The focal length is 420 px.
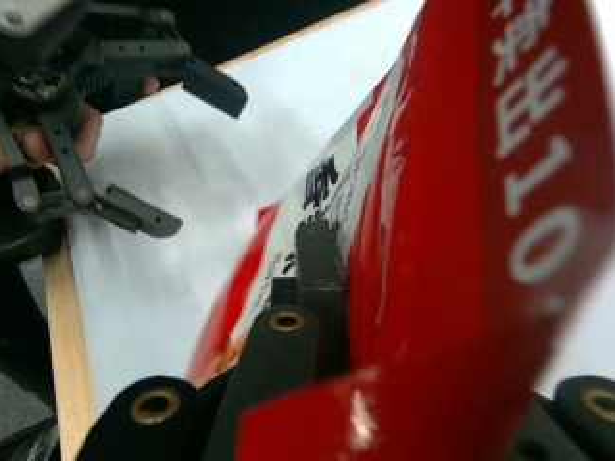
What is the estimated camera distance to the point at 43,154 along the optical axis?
0.207 metres

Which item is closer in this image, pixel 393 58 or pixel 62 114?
pixel 62 114

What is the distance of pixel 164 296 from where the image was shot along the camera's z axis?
252mm

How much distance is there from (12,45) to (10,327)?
295 millimetres

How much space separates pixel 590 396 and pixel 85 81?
247 millimetres

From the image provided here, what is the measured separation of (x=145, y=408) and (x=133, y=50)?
0.220 meters

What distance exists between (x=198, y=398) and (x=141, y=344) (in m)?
0.197

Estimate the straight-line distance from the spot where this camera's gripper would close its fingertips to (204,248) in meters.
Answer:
0.171

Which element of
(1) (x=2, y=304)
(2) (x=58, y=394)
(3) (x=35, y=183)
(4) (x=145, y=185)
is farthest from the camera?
(1) (x=2, y=304)

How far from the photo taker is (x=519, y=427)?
0.187ft

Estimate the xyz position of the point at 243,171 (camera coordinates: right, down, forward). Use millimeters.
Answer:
(-47, -42, 300)

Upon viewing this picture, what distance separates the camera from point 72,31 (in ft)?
0.651

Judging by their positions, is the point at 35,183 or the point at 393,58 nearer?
the point at 35,183

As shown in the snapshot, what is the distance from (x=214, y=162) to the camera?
0.310 metres

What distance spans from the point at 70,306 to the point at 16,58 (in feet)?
0.499

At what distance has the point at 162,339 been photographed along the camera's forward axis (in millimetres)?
236

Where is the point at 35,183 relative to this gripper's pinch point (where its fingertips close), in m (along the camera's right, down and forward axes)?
(-0.141, -0.032, 0.090)

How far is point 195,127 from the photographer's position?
0.334 meters

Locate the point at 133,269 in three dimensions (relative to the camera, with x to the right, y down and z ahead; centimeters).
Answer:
(-11.3, 2.6, 26.6)

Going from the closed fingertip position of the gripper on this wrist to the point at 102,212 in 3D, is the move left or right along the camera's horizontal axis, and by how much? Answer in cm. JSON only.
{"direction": "left", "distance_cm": 10.9}

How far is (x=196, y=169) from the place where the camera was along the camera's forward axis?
30.8 centimetres

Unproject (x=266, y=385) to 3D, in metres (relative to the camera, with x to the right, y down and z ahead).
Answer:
(-0.006, 0.023, 0.060)

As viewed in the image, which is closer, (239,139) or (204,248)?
(204,248)

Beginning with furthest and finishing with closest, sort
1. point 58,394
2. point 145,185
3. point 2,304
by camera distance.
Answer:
point 2,304 → point 145,185 → point 58,394

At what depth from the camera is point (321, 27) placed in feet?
1.275

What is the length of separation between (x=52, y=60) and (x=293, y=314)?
207mm

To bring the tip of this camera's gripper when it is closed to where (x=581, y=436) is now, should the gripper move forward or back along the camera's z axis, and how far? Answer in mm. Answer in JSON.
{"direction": "back", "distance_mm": 55}
